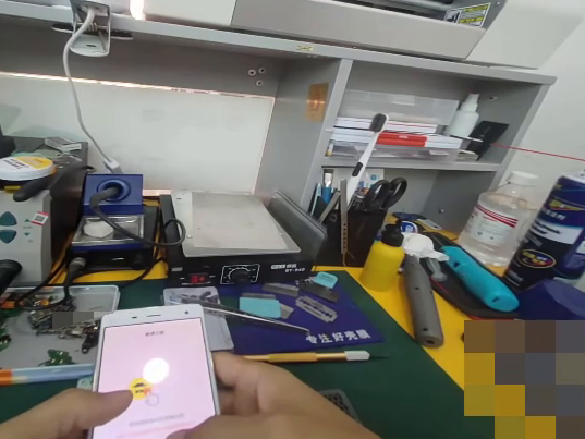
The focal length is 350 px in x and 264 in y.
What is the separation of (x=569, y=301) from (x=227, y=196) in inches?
16.16

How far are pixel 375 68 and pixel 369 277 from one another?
383 millimetres

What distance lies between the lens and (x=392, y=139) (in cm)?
45.4

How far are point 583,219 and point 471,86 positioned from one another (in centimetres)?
30.7

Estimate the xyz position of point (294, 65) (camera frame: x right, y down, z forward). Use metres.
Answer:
(0.006, -0.296, 0.462)

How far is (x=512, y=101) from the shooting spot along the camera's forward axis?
0.54m

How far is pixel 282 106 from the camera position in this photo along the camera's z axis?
0.53 meters

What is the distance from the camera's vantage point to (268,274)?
0.42 meters

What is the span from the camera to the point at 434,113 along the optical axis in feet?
1.56

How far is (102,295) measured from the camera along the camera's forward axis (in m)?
0.35

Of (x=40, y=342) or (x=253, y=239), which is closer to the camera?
(x=40, y=342)

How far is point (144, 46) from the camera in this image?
16.33 inches

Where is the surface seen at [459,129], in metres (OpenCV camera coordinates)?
(0.266, -0.197, 0.582)

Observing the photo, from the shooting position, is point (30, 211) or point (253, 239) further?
point (253, 239)

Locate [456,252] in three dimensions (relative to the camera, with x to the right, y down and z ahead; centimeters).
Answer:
(20.8, 4.8, 52.8)

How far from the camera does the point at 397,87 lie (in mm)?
523

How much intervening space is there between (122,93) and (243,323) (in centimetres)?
43.0

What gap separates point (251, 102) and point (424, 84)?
0.898 ft

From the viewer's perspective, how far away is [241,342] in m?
0.34

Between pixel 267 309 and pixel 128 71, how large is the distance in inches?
17.83

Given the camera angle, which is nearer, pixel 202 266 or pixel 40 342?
pixel 40 342
